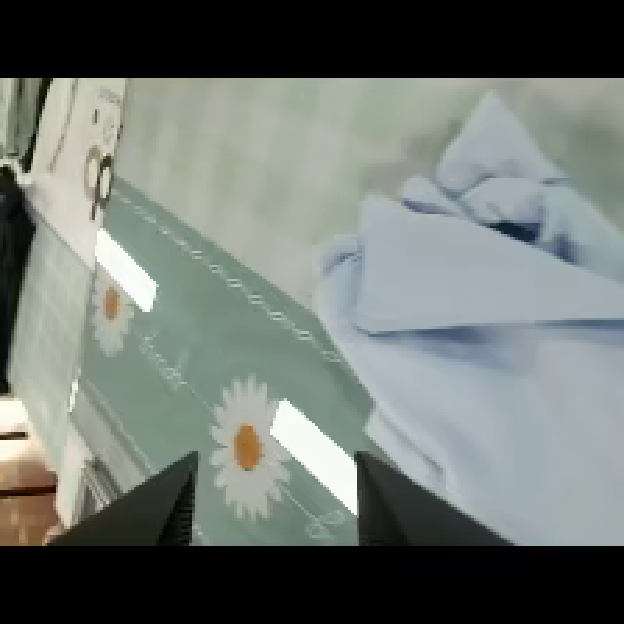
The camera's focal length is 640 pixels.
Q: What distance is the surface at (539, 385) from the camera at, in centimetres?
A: I'd estimate 30.9cm.
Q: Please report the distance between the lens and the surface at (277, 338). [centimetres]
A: It's roughly 50.7cm from the lens.
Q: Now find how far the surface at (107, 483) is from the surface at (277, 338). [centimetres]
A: Looks like 38.1cm.
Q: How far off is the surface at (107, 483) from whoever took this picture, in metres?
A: Approximately 0.779m.
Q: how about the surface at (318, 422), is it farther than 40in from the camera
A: No.
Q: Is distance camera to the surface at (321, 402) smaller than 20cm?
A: No.
